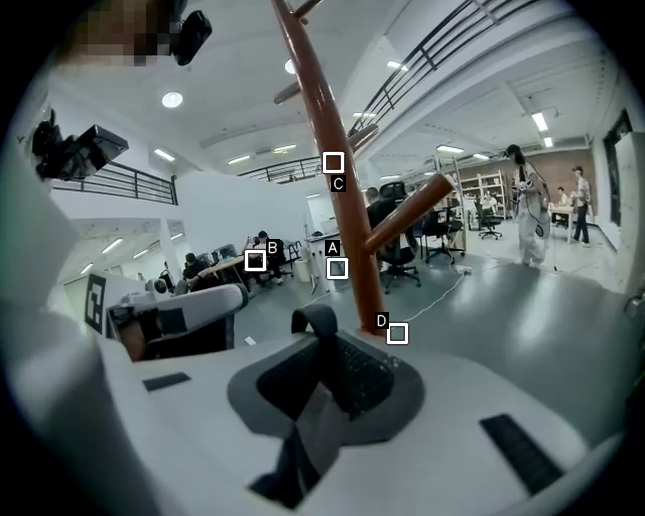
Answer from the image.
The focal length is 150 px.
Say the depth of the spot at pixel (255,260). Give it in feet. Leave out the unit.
9.8
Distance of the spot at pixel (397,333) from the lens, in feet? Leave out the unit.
3.6
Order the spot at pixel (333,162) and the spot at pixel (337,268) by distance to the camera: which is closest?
spot at pixel (333,162)
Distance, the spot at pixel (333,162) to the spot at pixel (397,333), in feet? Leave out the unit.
4.4
